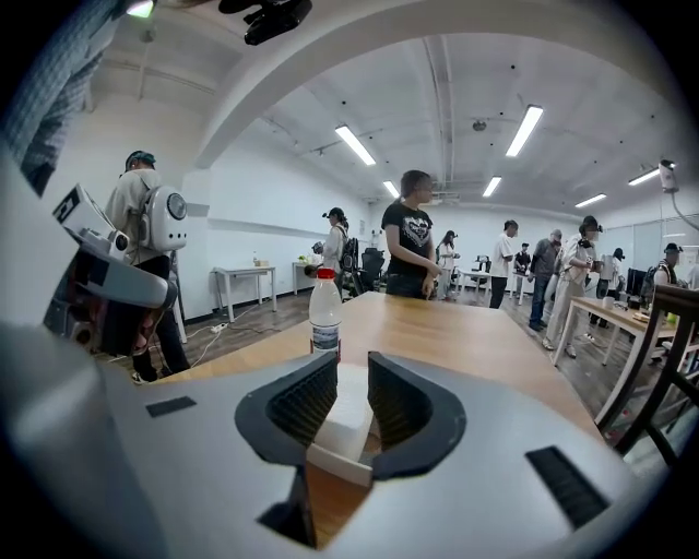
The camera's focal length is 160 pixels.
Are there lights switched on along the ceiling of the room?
Yes, several ceiling lights are on.

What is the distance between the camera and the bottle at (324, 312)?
Looking through the camera, the bottle at (324, 312) is about 0.29 metres away.

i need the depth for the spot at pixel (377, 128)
Seen from the camera, the spot at pixel (377, 128) lies at a depth of 2.35 metres.

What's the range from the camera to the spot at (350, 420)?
The spot at (350, 420) is at a depth of 0.13 metres.

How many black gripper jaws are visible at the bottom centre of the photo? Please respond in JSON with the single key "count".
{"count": 2}

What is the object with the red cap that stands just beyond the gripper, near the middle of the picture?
It is a plastic bottle with a red cap.

